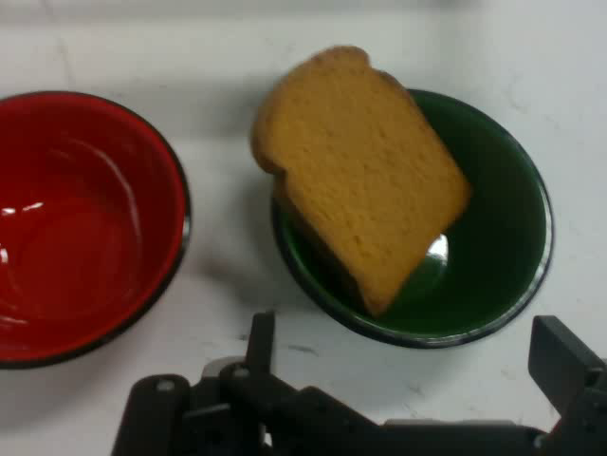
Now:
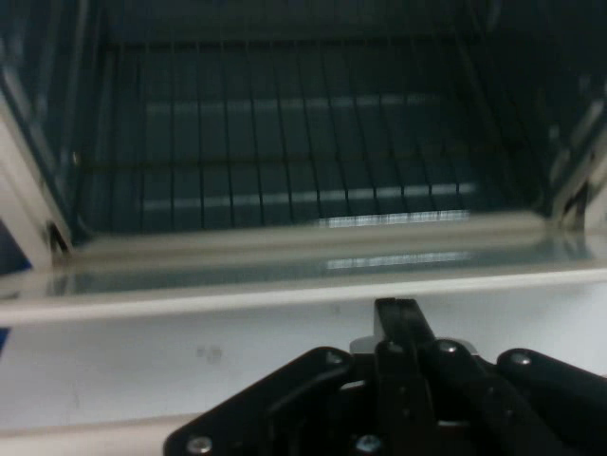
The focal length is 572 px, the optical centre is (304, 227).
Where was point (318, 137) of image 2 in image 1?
out of view
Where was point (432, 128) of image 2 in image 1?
out of view
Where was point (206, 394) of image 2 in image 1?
out of view
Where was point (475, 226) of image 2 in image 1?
out of view
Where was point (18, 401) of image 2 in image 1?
out of view
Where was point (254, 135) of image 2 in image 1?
out of view
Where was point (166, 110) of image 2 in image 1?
out of view
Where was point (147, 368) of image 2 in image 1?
out of view
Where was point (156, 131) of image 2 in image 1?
out of view
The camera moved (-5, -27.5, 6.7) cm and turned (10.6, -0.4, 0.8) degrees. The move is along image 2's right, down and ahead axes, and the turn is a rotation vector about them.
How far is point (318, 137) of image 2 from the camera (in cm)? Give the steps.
Same point in image 1: out of view, so can't triangulate
Depth: about 56.1 cm
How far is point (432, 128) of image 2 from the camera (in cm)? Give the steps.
Same point in image 1: out of view, so can't triangulate
Depth: about 57.1 cm
